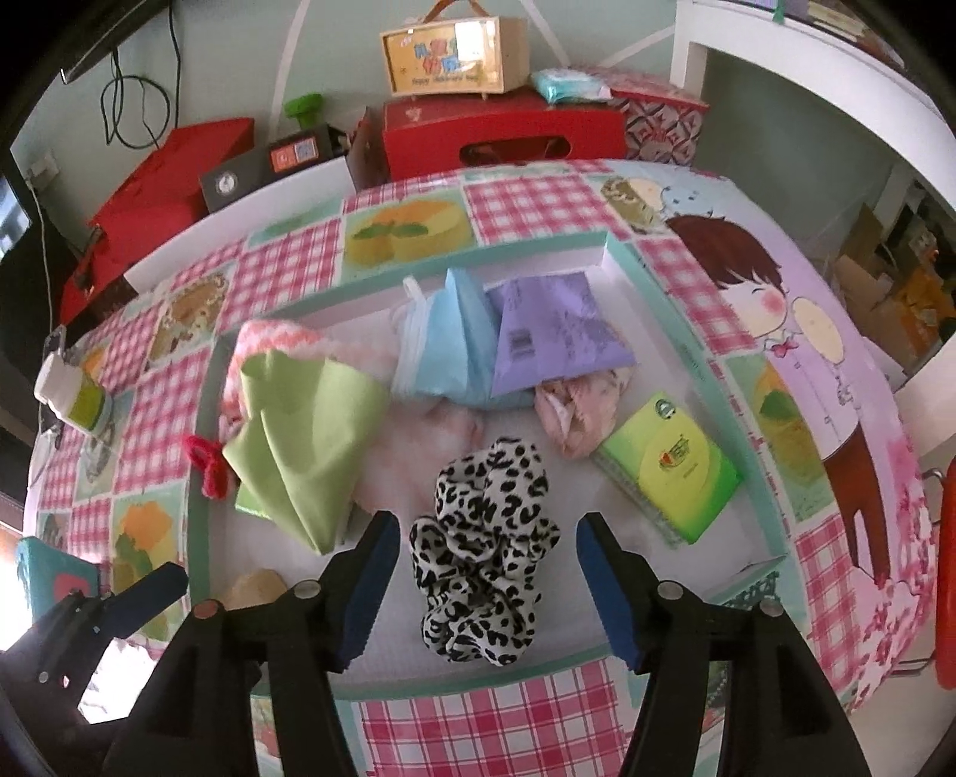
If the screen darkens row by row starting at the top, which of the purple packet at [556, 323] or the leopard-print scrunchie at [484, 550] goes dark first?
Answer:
The purple packet.
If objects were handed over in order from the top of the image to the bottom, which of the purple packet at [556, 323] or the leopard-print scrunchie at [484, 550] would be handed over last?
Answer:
The leopard-print scrunchie.
